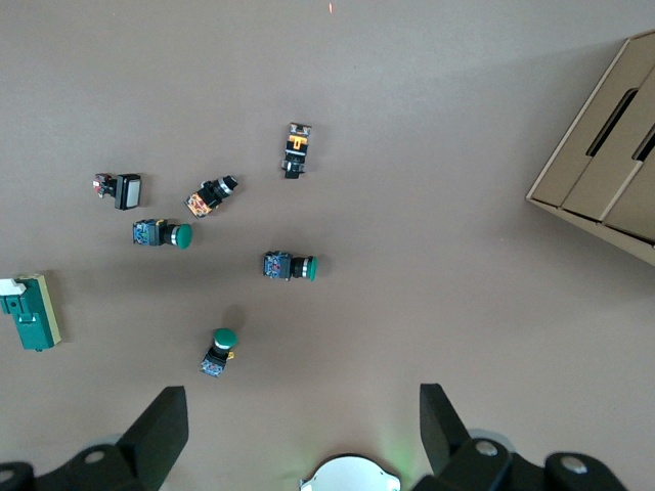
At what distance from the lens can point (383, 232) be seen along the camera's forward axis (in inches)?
23.97

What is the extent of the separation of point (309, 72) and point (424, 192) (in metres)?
0.237

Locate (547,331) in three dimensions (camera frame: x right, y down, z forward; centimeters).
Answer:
(36.1, 14.1, 65.4)

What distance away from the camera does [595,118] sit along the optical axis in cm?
51.4

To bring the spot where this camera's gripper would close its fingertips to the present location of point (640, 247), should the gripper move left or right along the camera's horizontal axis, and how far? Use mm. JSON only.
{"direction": "right", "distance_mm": 308}

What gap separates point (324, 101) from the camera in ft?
1.818

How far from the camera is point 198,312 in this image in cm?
65.3

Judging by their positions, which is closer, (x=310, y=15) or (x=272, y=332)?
(x=310, y=15)

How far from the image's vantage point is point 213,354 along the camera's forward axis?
654mm

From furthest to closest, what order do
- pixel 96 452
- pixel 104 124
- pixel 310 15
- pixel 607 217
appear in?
pixel 104 124 > pixel 310 15 > pixel 607 217 > pixel 96 452

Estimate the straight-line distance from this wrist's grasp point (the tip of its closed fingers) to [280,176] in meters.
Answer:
0.457

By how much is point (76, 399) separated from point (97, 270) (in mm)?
263

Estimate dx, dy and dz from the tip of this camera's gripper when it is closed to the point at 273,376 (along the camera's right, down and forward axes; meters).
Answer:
(-0.087, 0.166, 0.524)

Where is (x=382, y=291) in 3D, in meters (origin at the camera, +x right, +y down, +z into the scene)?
(0.084, 0.071, 0.637)

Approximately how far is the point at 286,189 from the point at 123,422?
21.00 inches

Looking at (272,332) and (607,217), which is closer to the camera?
(607,217)

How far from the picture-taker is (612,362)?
2.197ft

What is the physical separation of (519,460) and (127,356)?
71.3cm

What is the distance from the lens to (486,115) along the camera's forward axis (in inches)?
21.90

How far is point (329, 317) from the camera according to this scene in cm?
65.3

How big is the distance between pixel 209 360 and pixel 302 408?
19.0 cm

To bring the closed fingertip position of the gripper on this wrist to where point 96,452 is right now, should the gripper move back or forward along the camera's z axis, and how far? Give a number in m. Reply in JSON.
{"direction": "back", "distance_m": 0.062}

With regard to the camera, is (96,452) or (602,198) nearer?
(96,452)

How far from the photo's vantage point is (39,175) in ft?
1.935

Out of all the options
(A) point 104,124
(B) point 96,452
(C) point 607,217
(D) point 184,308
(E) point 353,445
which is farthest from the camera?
(E) point 353,445

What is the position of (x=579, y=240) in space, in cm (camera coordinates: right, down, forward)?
(38.7, -1.0, 60.8)

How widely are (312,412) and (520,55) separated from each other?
2.140ft
